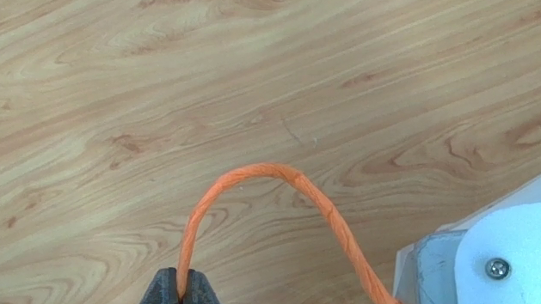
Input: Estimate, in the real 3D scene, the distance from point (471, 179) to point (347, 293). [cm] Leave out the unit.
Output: 11.9
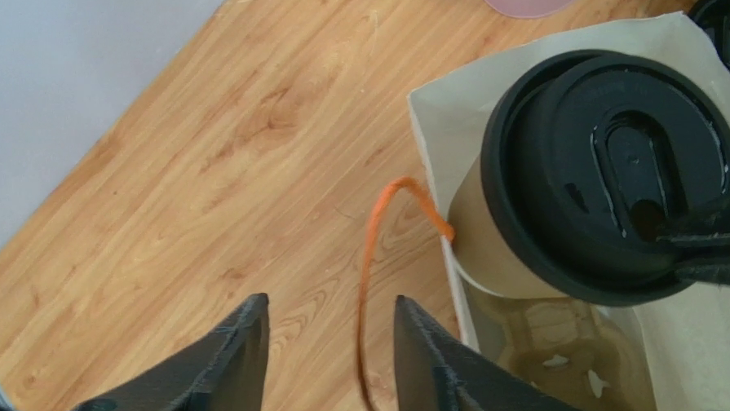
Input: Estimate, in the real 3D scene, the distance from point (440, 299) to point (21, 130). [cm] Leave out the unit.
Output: 44.7
